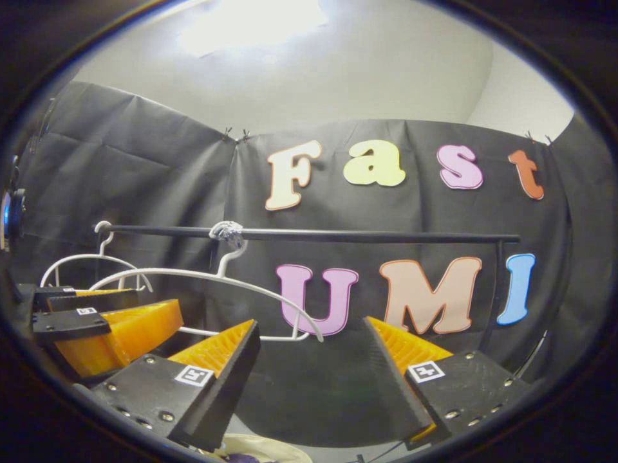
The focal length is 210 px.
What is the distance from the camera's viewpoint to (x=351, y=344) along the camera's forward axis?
22.39 inches

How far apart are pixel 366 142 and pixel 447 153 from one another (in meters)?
0.350

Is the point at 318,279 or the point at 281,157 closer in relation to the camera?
the point at 318,279

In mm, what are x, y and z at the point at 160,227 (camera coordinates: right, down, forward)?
(-255, -9, 286)

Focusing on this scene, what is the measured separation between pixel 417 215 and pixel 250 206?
2.241 feet

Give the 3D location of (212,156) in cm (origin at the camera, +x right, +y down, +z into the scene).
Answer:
(-50.5, -44.8, 92.5)

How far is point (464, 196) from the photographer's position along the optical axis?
57.5 cm

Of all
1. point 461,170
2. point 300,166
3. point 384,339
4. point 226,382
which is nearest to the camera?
point 226,382

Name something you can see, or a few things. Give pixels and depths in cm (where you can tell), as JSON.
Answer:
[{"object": "vertical post", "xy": [498, 283]}, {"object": "rail", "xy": [346, 235], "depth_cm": 27.3}]

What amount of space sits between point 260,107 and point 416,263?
49.53 inches

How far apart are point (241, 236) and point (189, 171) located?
0.750m

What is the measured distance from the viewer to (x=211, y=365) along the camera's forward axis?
73 millimetres

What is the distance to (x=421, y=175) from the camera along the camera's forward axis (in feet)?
2.156

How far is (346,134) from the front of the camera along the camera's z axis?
832 millimetres

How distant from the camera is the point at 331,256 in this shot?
0.685 metres

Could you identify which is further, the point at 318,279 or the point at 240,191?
the point at 240,191

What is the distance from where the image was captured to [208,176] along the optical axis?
883mm

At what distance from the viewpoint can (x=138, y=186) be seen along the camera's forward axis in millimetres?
581
